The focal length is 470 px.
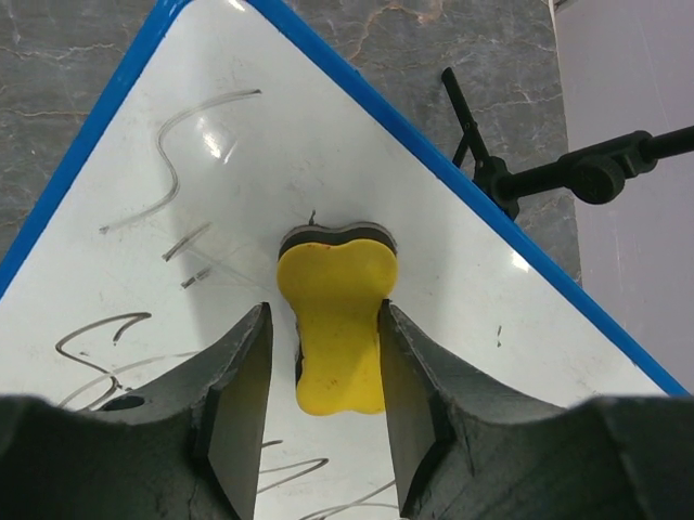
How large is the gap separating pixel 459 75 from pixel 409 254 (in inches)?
10.49

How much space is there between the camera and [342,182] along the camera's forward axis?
0.148 meters

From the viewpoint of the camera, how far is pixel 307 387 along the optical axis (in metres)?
0.162

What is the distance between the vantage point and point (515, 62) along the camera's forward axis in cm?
40.2

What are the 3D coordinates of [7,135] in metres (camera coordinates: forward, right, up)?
(0.229, -0.171, 0.063)

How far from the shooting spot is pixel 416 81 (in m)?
0.351

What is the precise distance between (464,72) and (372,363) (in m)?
0.295

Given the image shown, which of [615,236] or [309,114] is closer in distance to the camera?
[309,114]

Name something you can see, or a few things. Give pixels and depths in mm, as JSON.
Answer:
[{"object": "yellow eraser", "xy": [337, 314], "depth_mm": 151}]

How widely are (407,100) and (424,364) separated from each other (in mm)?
289

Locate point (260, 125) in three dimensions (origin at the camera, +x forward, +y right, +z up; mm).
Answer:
(140, -26, 41)

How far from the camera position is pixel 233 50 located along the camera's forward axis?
0.427ft

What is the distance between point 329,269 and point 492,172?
0.176 meters

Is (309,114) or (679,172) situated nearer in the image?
(309,114)

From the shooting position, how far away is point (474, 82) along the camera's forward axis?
0.377 meters

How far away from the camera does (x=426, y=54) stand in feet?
1.173

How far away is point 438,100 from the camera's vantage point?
1.179 ft

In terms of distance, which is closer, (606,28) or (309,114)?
(309,114)
